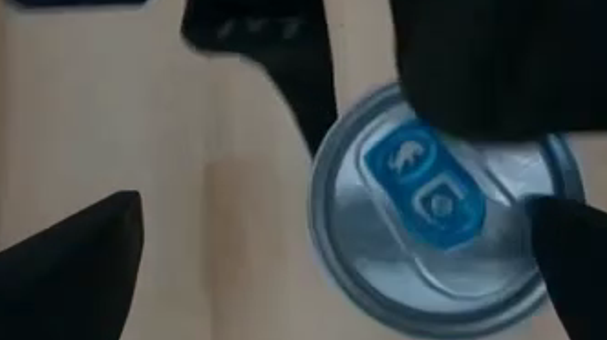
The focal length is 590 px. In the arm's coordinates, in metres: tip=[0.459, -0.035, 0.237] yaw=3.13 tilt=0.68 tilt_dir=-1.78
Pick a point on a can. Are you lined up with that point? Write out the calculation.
Can: at (417, 192)
Spot straight below the gripper: (347, 233)
Gap right in the picture ≈ 0.013 m
Gap up in the picture ≈ 0.007 m
Picture right, in the arm's axes = (cos(yaw), sin(yaw)) = (cos(3.13), sin(3.13)) = (-1.000, 0.012)
Picture up, in the arm's axes = (-sin(yaw), cos(yaw)) = (-0.012, -1.000)
Move = gap right * picture right + gap up * picture up = 0.013 * (-1.000, 0.012) + 0.007 * (-0.012, -1.000) = (-0.013, -0.007) m
Goal = tip + move = (0.459, -0.035) + (-0.013, -0.007) = (0.446, -0.042) m
Distance to move = sqrt((-0.013)^2 + (-0.007)^2) = 0.015 m
Lined up (within 0.02 m)? 0.015 < 0.02, so yes
